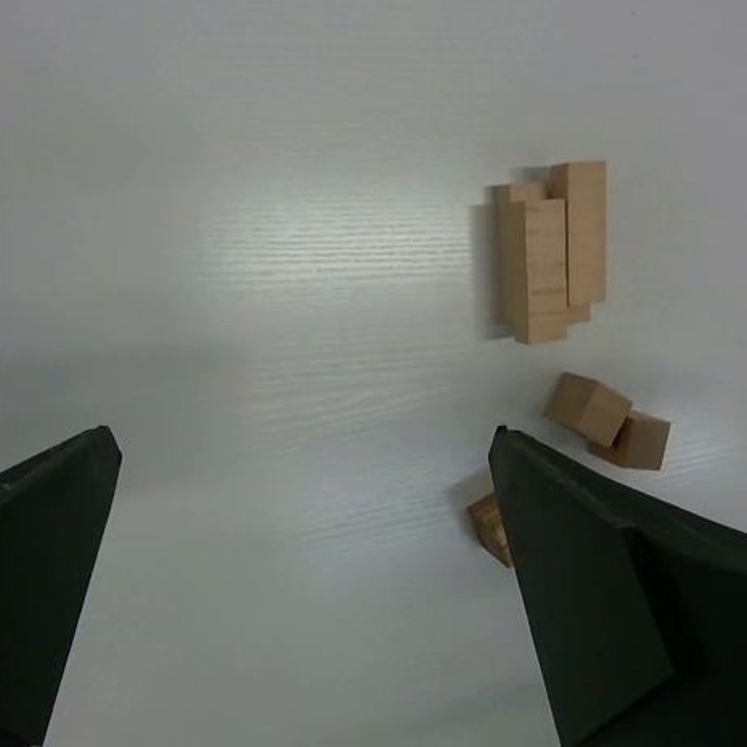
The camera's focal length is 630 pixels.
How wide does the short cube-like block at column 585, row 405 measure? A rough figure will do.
Maybe 4 centimeters.
